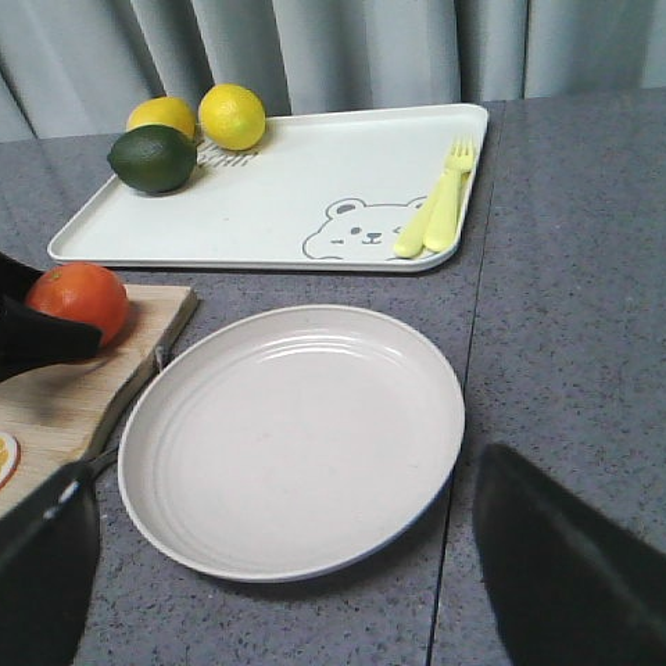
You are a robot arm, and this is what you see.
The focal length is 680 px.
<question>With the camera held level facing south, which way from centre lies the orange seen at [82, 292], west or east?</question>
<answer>east</answer>
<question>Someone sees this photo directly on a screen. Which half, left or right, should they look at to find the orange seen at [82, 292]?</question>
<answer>left</answer>
